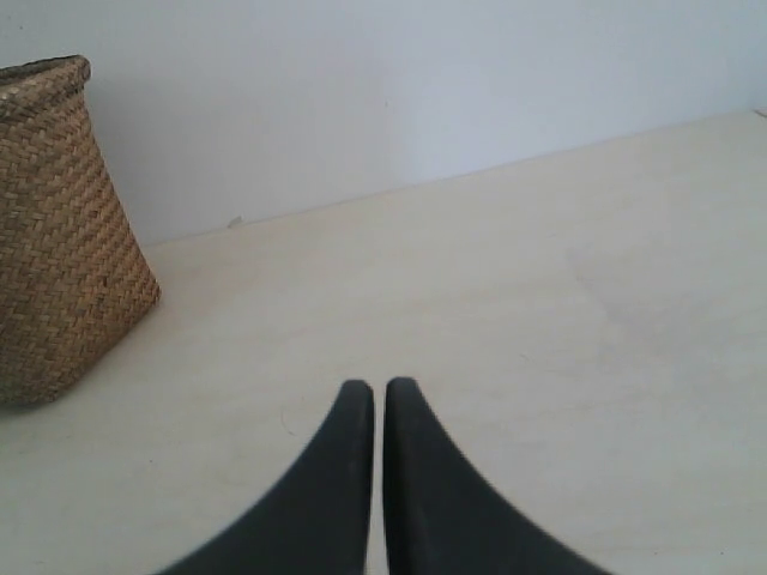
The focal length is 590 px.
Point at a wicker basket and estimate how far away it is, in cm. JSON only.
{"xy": [60, 229], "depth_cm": 47.4}
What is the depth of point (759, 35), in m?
0.63
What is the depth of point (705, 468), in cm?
30.3
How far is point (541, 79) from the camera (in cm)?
64.8
